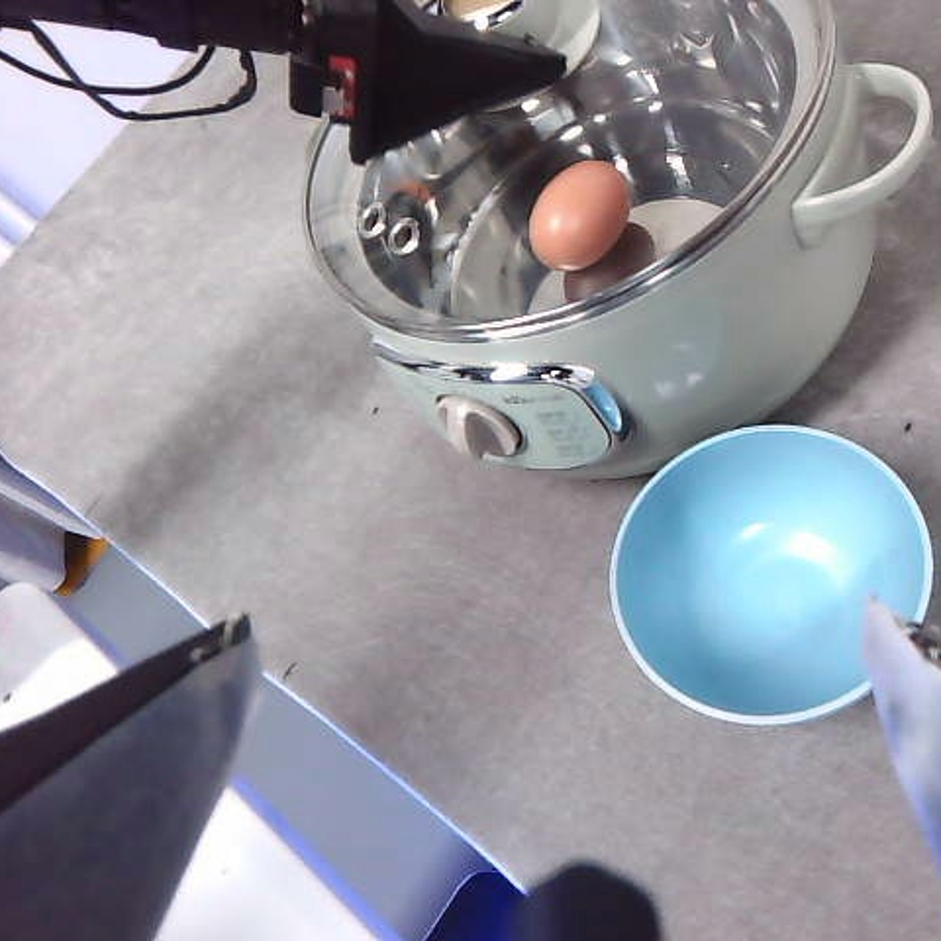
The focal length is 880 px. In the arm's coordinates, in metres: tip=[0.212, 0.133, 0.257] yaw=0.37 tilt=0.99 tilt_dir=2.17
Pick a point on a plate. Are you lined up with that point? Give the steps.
Plate: at (773, 569)
Spot straight below the gripper: (784, 887)
Gap right in the image ≈ 0.013 m
Gap up in the image ≈ 0.122 m
Image right, in the arm's axes = (cos(yaw), sin(yaw)) = (cos(0.37), sin(0.37)) = (0.932, 0.362)
Image up, in the arm's axes = (-sin(yaw), cos(yaw)) = (-0.362, 0.932)
Move = gap right × image right + gap up × image up = 0.013 × (0.932, 0.362) + 0.122 × (-0.362, 0.932) = (-0.032, 0.118) m
Target = tip + move = (0.212, 0.133) + (-0.032, 0.118) = (0.180, 0.251) m
Distance to move = √((-0.032)² + 0.118²) = 0.122 m
Lined up (within 0.02 m)? 0.122 ≥ 0.02, so no
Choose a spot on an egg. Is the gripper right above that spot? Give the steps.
Egg: at (579, 212)
Spot straight below the gripper: (784, 887)
Gap right in the image ≈ -0.047 m
Gap up in the image ≈ 0.278 m
Image right, in the arm's axes = (cos(yaw), sin(yaw)) = (cos(0.37), sin(0.37)) = (0.932, 0.362)
Image up, in the arm's axes = (-sin(yaw), cos(yaw)) = (-0.362, 0.932)
Move = gap right × image right + gap up × image up = -0.047 × (0.932, 0.362) + 0.278 × (-0.362, 0.932) = (-0.144, 0.242) m
Target = tip + move = (0.212, 0.133) + (-0.144, 0.242) = (0.068, 0.375) m
Distance to move = √((-0.144)² + 0.242²) = 0.282 m
Lined up (within 0.02 m)? 0.282 ≥ 0.02, so no
